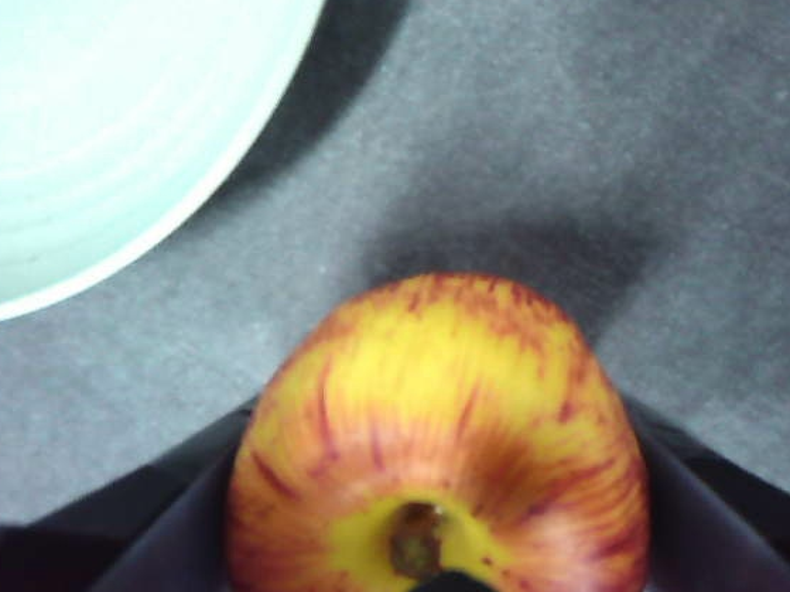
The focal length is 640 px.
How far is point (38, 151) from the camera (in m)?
0.144
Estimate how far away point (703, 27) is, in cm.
12.9
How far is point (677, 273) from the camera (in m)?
0.140
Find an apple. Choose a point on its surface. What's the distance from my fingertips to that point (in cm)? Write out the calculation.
Where the fingertips would meet: at (441, 408), depth ≈ 13.4 cm
Apple: at (445, 428), depth ≈ 8.3 cm
Ahead = object depth - fingertip depth = 8.3 - 13.4 = -5.1 cm
Right of the fingertips ≈ 0.1 cm
Down from the fingertips ≈ -0.7 cm
Total distance = sqrt(ahead^2 + right^2 + down^2) = sqrt((-5.1)^2 + 0.1^2 + (-0.7)^2) = 5.1 cm
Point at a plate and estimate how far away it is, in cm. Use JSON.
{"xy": [137, 67], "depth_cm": 13.9}
